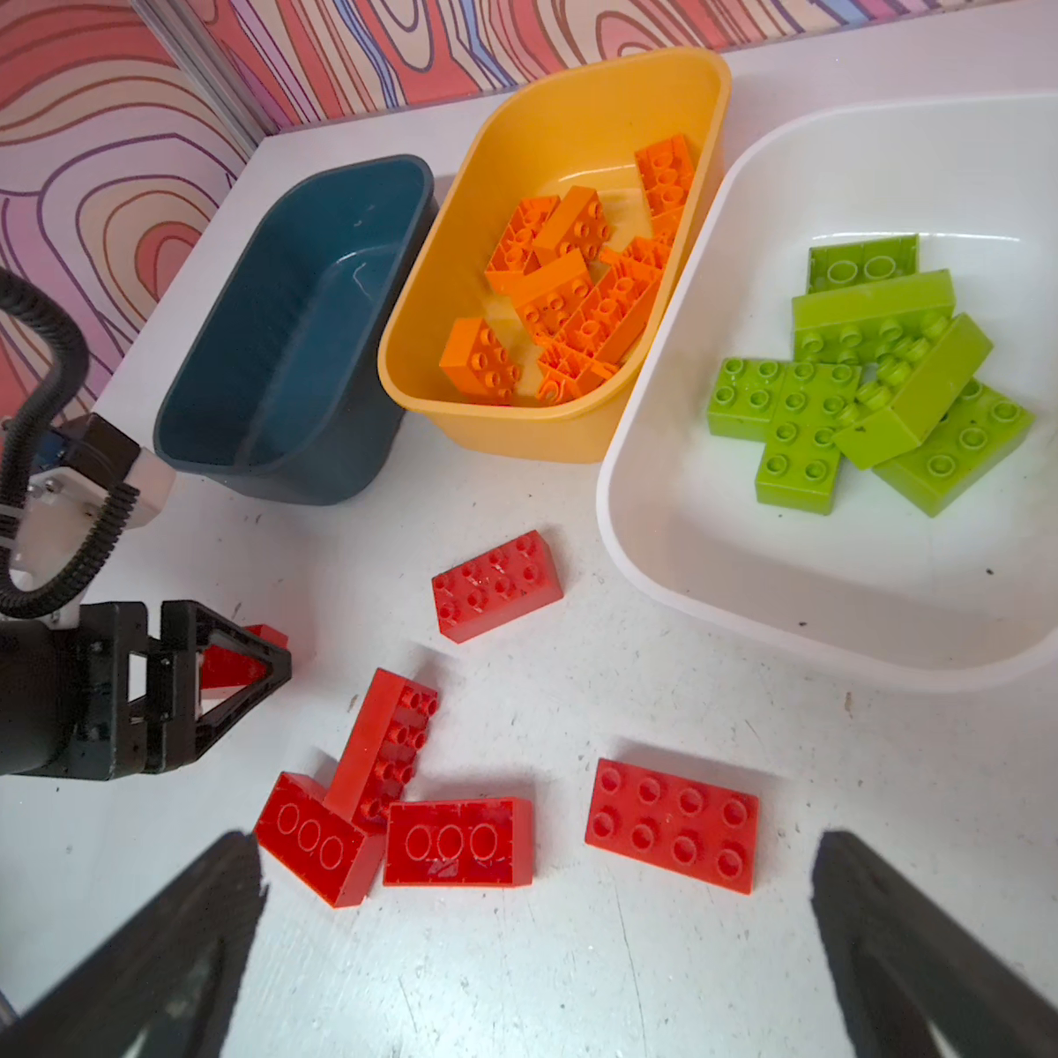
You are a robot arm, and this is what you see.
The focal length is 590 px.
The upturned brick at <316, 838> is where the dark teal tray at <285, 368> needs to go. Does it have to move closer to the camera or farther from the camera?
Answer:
Closer.
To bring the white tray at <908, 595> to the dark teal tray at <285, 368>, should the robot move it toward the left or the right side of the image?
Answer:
Left.
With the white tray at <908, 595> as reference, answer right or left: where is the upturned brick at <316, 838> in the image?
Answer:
Left.
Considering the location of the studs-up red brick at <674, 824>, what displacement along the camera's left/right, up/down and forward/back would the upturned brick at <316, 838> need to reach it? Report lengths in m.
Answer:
Right: 0.158 metres, up: 0.031 metres, back: 0.054 metres.
